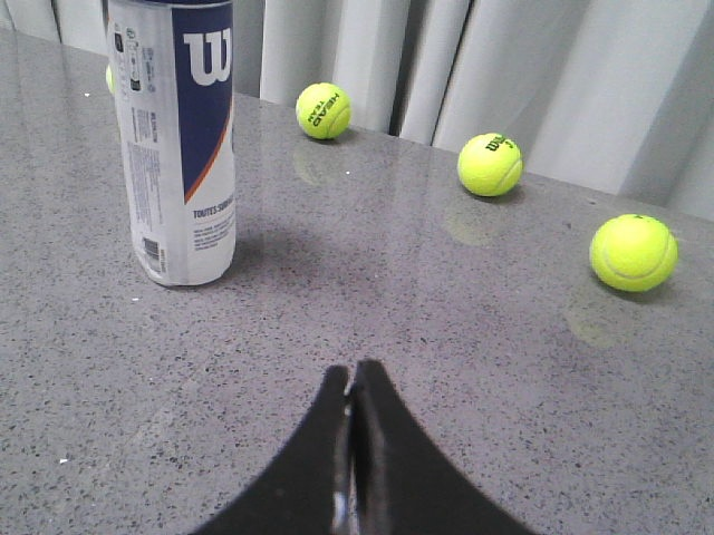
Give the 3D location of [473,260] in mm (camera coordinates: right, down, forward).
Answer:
(108, 5, 493)

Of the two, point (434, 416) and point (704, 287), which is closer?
point (434, 416)

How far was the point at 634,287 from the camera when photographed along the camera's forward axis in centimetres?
45.8

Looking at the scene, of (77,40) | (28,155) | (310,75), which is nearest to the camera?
(28,155)

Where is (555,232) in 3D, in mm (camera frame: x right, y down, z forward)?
(202, -22, 553)

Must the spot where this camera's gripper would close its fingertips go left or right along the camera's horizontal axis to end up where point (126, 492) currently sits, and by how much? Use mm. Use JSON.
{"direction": "left", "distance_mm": 117}

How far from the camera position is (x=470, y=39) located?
0.622 m

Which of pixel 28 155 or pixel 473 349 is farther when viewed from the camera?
pixel 28 155

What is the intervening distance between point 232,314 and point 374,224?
0.182 metres

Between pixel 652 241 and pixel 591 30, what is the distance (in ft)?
0.929

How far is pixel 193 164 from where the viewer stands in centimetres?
35.1

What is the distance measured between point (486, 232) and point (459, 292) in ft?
0.362

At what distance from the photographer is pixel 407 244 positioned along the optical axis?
501 millimetres

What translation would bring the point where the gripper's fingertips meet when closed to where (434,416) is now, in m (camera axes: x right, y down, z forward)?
(0.047, 0.069, 0.226)

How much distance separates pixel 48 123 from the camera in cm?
61.8

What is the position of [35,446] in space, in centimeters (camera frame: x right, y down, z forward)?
(-16.9, 10.2, 29.4)

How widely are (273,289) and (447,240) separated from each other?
0.181 metres

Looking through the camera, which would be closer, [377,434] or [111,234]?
[377,434]

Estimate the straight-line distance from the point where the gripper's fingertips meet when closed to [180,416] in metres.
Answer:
0.236

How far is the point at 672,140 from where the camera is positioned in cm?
62.0

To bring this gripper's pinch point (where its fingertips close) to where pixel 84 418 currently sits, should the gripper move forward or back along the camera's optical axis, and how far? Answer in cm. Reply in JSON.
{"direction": "forward", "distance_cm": 19.5}

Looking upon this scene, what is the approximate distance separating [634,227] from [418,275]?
0.178m

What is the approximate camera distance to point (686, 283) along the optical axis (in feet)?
1.653

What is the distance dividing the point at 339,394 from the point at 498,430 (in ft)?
0.894

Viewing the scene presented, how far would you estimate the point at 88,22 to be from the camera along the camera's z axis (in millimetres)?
836

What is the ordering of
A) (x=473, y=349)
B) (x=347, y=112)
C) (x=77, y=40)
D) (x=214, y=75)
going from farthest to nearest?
(x=77, y=40) > (x=347, y=112) > (x=473, y=349) > (x=214, y=75)

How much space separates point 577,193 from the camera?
24.93 inches
